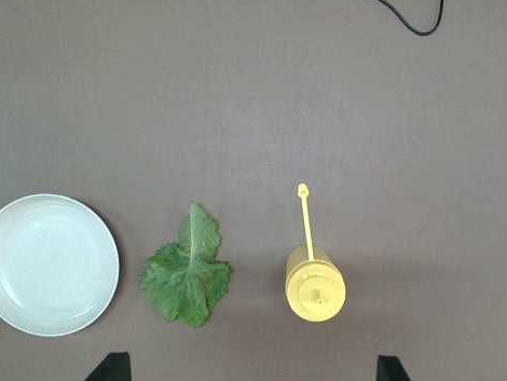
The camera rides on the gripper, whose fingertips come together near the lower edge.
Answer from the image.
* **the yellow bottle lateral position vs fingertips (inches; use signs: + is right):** 1.7
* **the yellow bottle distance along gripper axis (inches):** 10.0
